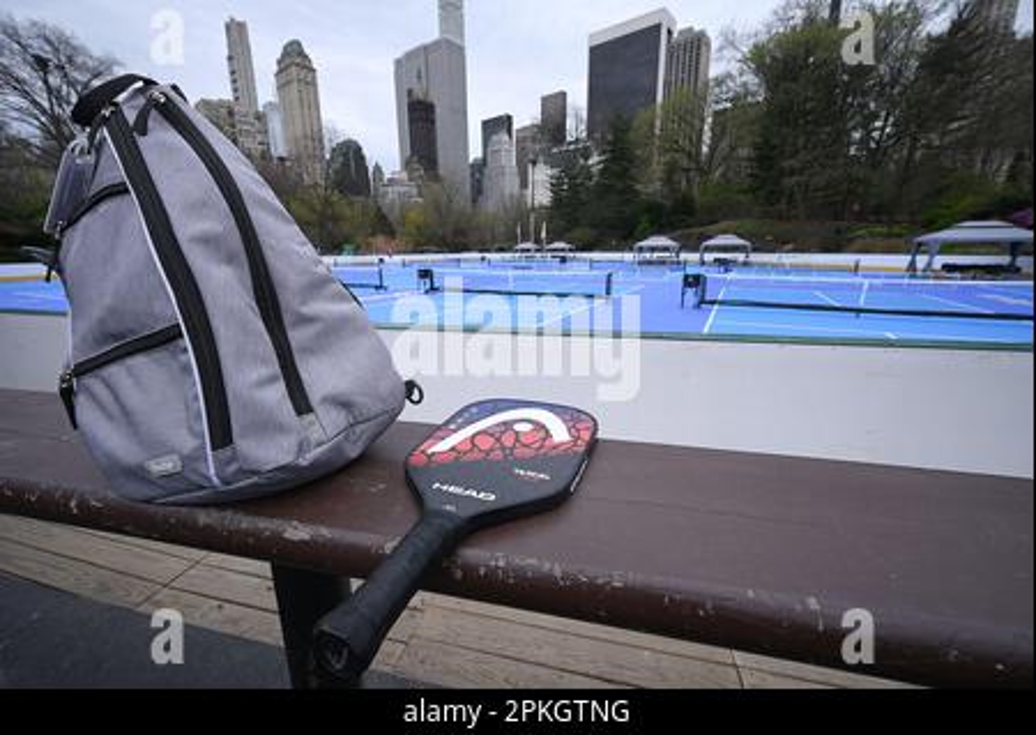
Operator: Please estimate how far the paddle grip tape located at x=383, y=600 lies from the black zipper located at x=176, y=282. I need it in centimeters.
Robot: About 35.9 cm
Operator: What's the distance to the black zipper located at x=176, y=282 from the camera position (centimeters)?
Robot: About 52.1 cm
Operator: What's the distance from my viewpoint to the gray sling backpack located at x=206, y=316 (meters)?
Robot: About 0.522 m
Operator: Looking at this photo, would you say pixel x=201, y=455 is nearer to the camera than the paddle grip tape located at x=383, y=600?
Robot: No
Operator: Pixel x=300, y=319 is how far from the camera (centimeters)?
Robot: About 58.5 cm
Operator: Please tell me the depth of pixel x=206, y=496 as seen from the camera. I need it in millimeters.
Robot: About 542 mm
